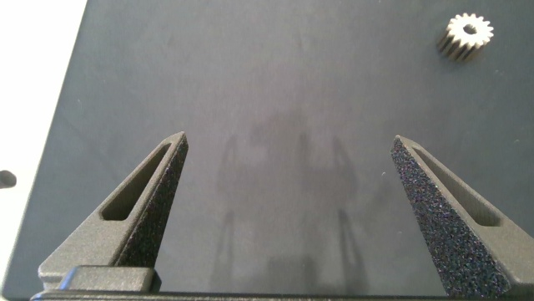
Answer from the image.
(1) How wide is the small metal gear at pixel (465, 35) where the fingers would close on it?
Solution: 3.9 cm.
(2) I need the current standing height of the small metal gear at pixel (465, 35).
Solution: 2.6 cm.
